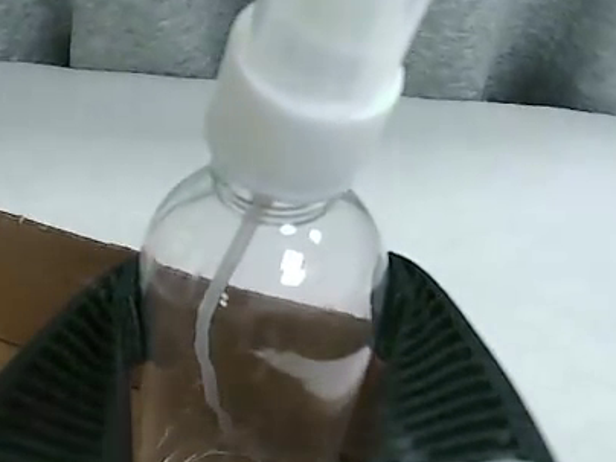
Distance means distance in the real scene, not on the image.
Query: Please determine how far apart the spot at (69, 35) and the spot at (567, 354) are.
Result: 26.3 centimeters.
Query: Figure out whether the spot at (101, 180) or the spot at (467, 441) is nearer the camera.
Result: The spot at (467, 441).
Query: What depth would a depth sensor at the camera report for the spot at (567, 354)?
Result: 23.2 centimeters.
